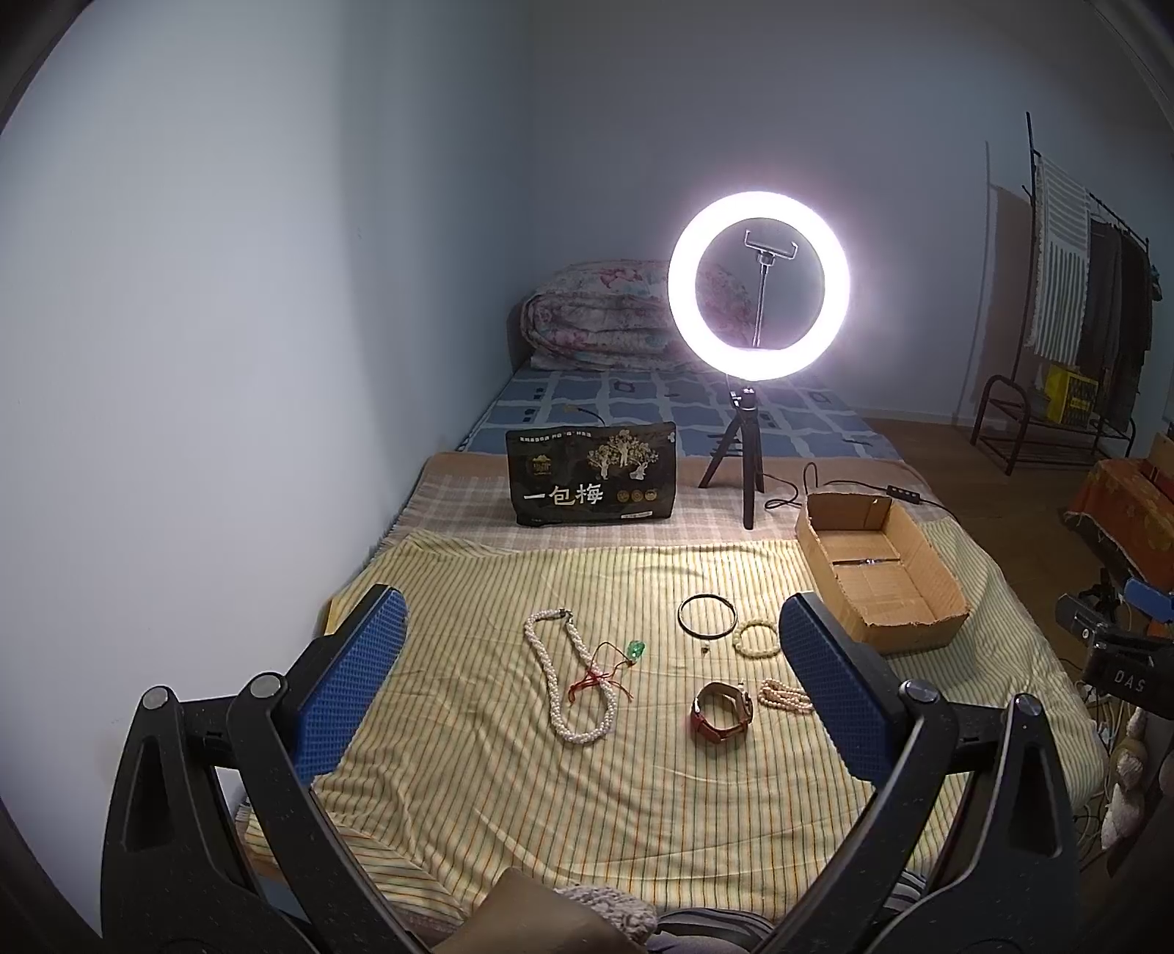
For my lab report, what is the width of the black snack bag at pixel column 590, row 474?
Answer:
About 14.6 centimetres.
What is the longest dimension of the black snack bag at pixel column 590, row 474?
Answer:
My estimate is 23.9 centimetres.
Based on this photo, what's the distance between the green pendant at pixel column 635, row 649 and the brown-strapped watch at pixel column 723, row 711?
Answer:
Just about 11.9 centimetres.
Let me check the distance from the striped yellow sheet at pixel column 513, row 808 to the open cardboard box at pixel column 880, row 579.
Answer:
52.7 centimetres
